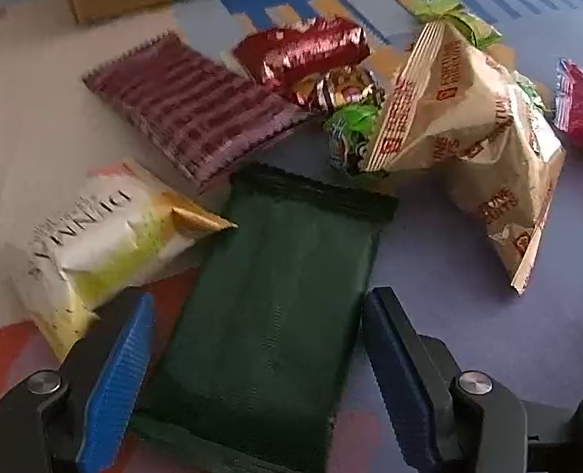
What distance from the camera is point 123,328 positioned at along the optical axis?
92mm

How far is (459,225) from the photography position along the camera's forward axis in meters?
0.149

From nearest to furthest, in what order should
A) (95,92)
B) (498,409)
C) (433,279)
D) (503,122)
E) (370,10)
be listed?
(498,409) → (503,122) → (433,279) → (95,92) → (370,10)

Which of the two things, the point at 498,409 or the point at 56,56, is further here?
the point at 56,56

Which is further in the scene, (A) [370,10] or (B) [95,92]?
(A) [370,10]

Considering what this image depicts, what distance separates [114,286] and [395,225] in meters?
0.090

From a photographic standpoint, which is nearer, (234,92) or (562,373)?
(562,373)

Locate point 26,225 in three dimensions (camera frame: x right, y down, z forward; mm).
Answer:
(-90, -2, 136)

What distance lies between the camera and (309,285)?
123mm

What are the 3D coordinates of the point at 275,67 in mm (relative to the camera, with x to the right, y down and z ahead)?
(-6, -62, 158)

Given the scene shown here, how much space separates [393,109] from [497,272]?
6.5 centimetres

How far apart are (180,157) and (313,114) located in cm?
4.7

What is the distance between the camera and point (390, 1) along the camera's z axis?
21.2 centimetres

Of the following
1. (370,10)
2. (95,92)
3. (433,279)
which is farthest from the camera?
(370,10)

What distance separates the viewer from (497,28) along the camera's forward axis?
0.210 meters

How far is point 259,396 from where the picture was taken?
0.108m

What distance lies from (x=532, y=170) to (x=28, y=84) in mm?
200

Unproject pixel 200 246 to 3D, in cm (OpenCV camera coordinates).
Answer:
(-2.8, 0.3, 13.7)

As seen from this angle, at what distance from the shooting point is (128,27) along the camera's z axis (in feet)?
0.615

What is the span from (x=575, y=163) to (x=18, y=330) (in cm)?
22.2

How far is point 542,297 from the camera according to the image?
13.8 cm

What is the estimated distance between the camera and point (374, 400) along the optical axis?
120mm

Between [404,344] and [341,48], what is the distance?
0.398ft
